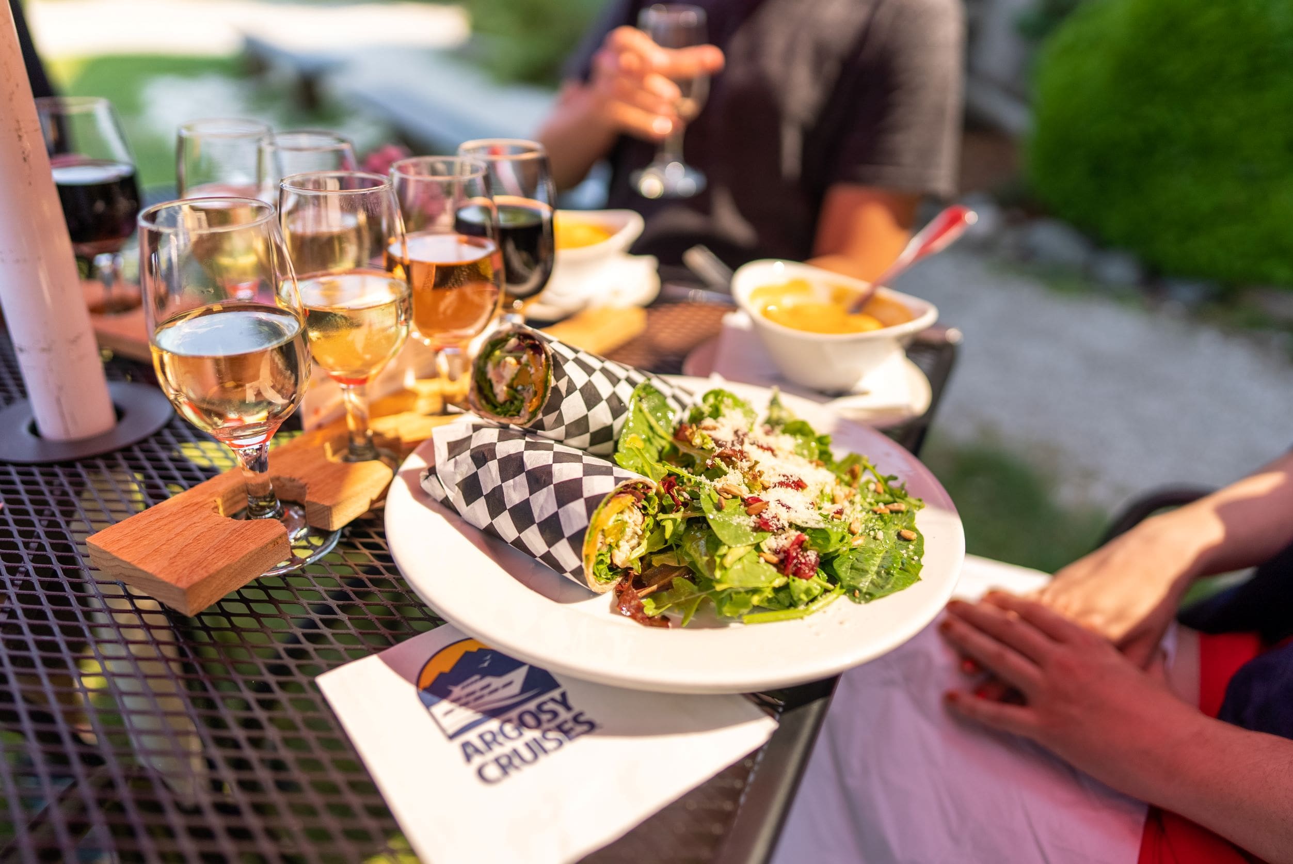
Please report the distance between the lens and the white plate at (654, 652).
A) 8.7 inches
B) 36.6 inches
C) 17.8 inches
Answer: C
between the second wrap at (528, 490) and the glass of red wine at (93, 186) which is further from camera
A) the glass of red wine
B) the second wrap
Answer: A
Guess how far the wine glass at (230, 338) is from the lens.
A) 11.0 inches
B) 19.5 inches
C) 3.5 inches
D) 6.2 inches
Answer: B
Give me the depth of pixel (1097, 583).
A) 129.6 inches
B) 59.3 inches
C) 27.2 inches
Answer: C
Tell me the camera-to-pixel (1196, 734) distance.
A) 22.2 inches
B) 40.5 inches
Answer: A
